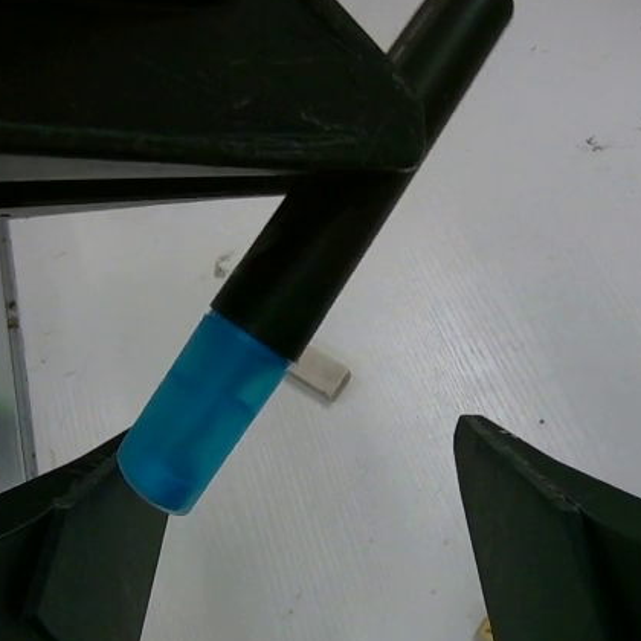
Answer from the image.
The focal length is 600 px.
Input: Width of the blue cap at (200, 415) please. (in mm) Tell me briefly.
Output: 17 mm wide.
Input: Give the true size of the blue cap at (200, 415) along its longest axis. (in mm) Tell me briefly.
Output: It's 34 mm long.
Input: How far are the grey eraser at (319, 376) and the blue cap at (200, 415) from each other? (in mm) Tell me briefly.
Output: Best guess: 251 mm.
